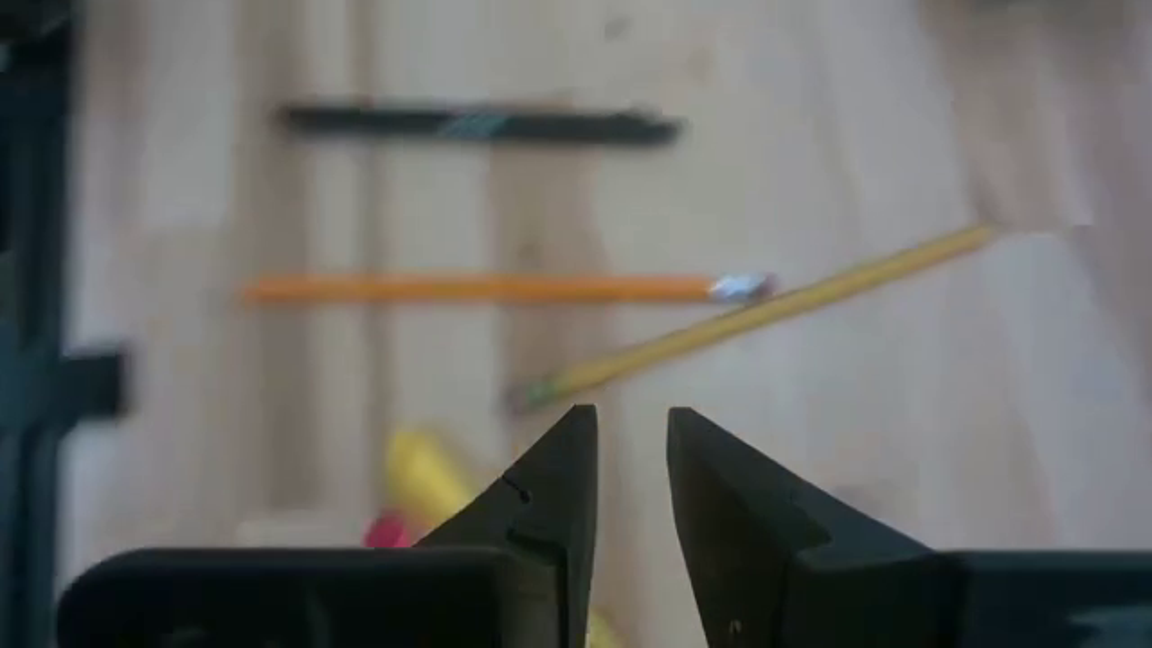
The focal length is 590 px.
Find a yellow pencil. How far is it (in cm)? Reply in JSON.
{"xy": [753, 315], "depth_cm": 19.9}
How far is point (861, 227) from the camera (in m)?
0.209
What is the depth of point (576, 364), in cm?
19.7
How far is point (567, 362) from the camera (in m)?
0.197
